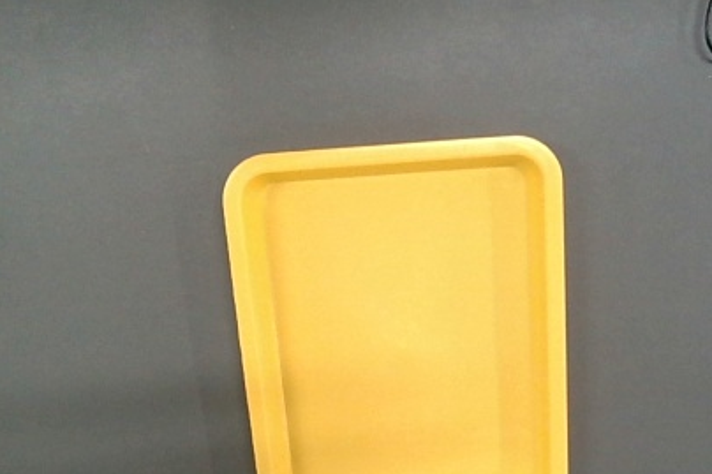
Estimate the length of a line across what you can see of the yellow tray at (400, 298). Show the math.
True size ≈ 26.4 cm
Edge pixels: (242, 350), (564, 329)
Apparent size = √((564 − 242)² + (350 − 329)²) = 323 px
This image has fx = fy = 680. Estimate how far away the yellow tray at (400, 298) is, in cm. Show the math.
Distance = focal length × true size ÷ apparent size = 680 × 26.4 ÷ 323 = 55.6 cm
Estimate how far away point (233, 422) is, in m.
0.607
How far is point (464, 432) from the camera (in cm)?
60.2
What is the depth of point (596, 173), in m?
0.552
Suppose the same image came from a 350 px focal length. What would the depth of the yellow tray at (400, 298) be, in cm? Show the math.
Distance = focal length × true size ÷ apparent size = 350 × 26.4 ÷ 323 = 28.6 cm
